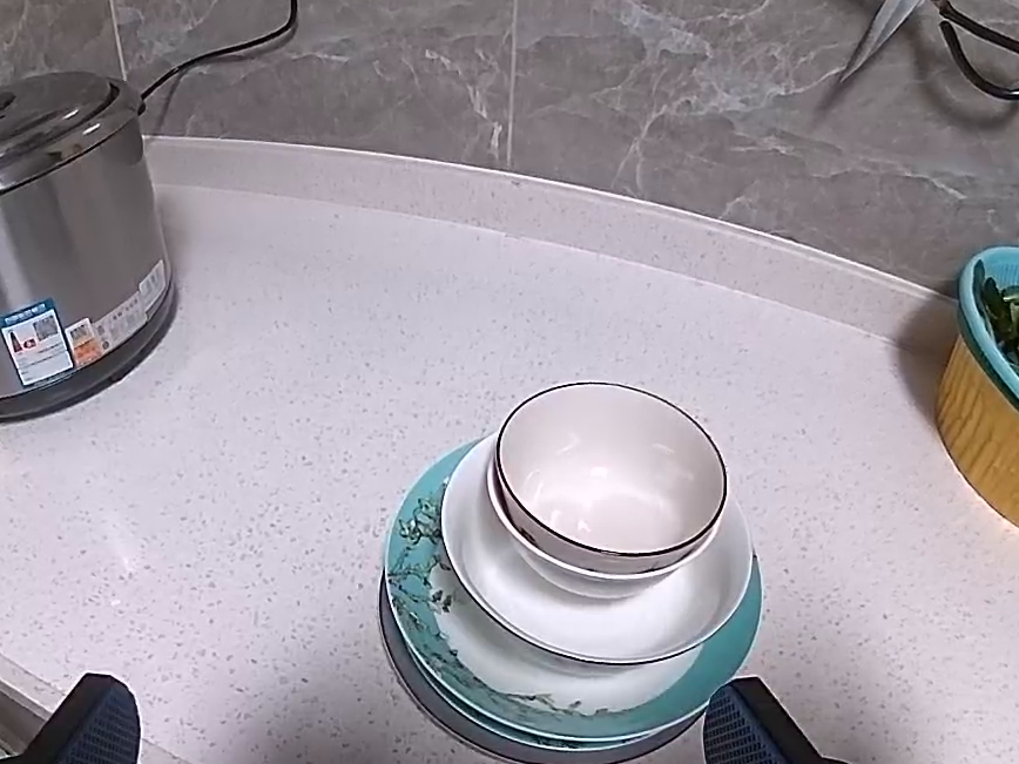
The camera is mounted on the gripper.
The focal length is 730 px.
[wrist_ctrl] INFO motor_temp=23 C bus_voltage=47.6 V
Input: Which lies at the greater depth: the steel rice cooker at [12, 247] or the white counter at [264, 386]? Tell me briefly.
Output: The white counter is the farther one.
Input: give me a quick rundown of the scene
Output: It's a pale speckled kitchen counter against a grey marbled tile wall, with a stack of white bowls and teal-rimmed plates near the front. A silver cooker sits on the left, and a yellow container with a teal basket of greens is on the right. Part of a pair of scissors shows near the top right corner.
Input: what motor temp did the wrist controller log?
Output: 23 C
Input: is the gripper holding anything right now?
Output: It doesn't look like it's gripping anything; the tips are apart, and I can't tell if the right one is brushing the dishes.
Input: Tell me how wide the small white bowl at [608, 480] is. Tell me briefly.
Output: roughly 140 millimetres
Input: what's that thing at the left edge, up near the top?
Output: It's a silver electric cooker with a dark lid, most likely a rice cooker.
